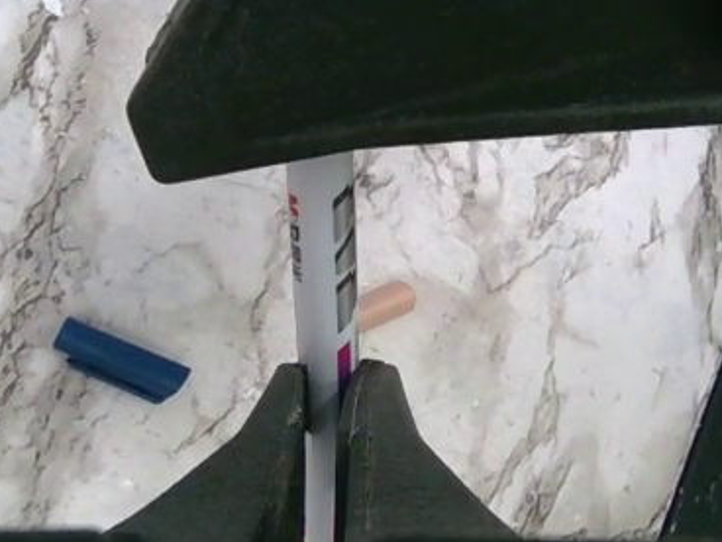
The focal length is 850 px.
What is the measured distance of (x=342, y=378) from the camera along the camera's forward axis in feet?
0.450

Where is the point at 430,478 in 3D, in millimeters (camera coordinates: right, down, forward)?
(8, 23, 93)

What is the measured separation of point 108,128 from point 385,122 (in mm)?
200

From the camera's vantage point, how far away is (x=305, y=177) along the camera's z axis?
12.6 cm

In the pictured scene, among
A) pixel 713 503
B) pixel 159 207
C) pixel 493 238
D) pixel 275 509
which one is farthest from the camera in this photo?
pixel 713 503

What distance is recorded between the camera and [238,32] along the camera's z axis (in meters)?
0.102

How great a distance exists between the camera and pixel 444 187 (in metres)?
0.338

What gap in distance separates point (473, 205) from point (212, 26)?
0.814ft

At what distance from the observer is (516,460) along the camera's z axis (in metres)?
0.332

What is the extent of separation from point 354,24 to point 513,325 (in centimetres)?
25.3

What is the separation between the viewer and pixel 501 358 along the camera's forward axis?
0.336 m

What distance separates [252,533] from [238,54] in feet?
0.187

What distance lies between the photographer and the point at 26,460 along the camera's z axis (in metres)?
0.258

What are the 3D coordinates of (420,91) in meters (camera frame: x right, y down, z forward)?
(0.008, -0.022, 0.106)

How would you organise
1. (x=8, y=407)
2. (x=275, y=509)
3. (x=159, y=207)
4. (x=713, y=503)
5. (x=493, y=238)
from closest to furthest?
1. (x=275, y=509)
2. (x=8, y=407)
3. (x=159, y=207)
4. (x=493, y=238)
5. (x=713, y=503)

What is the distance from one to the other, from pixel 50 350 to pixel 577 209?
220 millimetres

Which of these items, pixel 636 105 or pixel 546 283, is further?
pixel 546 283

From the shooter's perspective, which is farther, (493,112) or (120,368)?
(120,368)

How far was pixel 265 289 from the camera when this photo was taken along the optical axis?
0.300 metres

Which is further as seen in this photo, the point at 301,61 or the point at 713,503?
the point at 713,503

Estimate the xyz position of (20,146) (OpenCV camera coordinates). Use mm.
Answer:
(-108, -40, 273)

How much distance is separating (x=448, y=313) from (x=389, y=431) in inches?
8.75

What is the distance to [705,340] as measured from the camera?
15.12 inches
